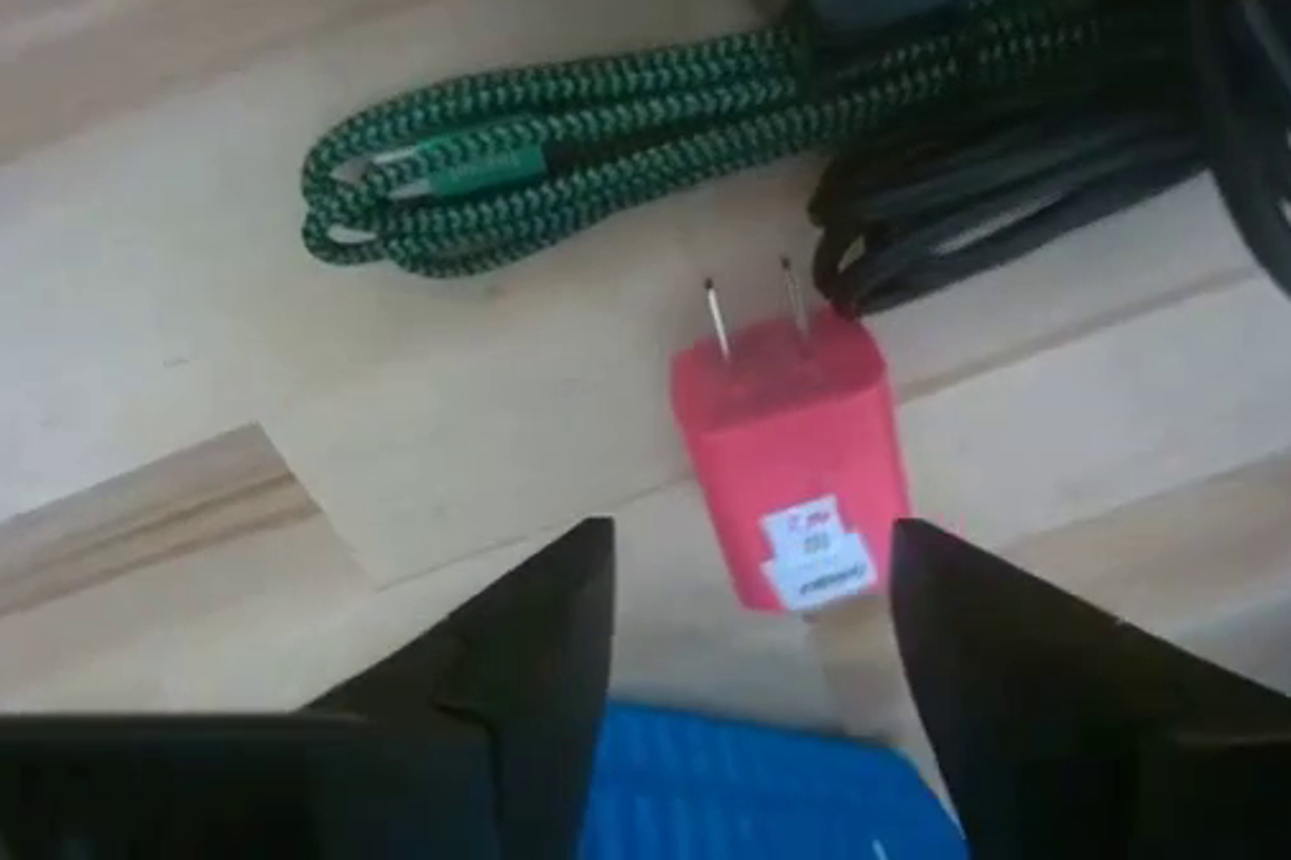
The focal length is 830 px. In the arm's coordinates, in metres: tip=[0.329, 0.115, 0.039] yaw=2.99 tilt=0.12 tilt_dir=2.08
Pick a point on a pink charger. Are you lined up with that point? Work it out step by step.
Pink charger: pixel (784, 399)
Spot straight below the gripper: (735, 472)
Error right in the image ≈ 0.008 m
Error up in the image ≈ 0.010 m
Image right, in the arm's axes = (cos(yaw), sin(yaw)) = (cos(2.99), sin(2.99)) = (-0.989, 0.151)
Image up, in the arm's axes = (-sin(yaw), cos(yaw)) = (-0.151, -0.989)
Move = error right × image right + error up × image up = 0.008 × (-0.989, 0.151) + 0.010 × (-0.151, -0.989) = (-0.009, -0.009) m
Goal = tip + move = (0.329, 0.115) + (-0.009, -0.009) = (0.320, 0.106) m
Length of the move = √((-0.009)² + (-0.009)²) = 0.013 m
Lined up (within 0.02 m)? 0.013 < 0.02, so yes
